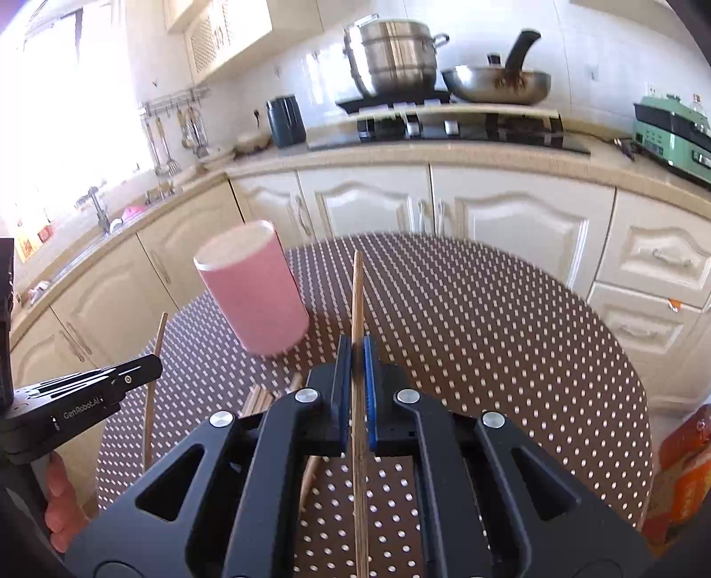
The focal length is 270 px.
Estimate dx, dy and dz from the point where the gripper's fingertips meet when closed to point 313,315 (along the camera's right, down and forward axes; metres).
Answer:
(-0.051, 0.010, 0.176)

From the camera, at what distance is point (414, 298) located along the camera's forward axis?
0.295 m

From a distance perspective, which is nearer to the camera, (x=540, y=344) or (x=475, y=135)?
(x=540, y=344)

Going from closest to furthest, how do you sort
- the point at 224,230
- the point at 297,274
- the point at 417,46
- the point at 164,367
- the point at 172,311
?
the point at 164,367, the point at 297,274, the point at 417,46, the point at 172,311, the point at 224,230

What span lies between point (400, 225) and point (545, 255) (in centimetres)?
37.3

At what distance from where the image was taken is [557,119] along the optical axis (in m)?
0.529

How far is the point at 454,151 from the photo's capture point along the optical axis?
498 millimetres

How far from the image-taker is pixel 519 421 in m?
0.156

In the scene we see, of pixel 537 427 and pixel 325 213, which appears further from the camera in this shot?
pixel 325 213

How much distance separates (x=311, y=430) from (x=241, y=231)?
9.46 inches

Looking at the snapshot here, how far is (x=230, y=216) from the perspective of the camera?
1045 millimetres

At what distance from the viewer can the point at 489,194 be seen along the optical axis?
51.5cm

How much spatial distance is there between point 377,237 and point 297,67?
4.363 ft

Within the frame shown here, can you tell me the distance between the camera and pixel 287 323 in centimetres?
25.9

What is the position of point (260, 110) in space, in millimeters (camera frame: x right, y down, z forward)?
(-613, -1030, 1427)

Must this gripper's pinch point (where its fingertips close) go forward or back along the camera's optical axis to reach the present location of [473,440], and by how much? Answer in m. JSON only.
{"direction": "back", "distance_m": 0.065}

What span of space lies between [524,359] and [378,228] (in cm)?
58.9

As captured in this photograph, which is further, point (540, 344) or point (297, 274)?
point (297, 274)

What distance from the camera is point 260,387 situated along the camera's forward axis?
230 millimetres

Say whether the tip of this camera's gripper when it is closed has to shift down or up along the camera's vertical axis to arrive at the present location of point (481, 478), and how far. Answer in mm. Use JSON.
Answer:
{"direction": "down", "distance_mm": 19}

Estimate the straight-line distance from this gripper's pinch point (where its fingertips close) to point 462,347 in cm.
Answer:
14.0

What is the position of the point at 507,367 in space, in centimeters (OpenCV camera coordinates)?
(12.7, 8.0, 19.9)

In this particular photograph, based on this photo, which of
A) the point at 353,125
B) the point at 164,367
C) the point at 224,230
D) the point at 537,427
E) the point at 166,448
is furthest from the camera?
the point at 353,125

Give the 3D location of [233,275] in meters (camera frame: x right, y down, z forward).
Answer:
(-0.102, 0.001, 0.209)

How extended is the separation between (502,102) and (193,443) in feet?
2.554

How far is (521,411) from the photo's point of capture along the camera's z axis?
0.162 metres

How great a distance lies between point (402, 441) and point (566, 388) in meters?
0.193
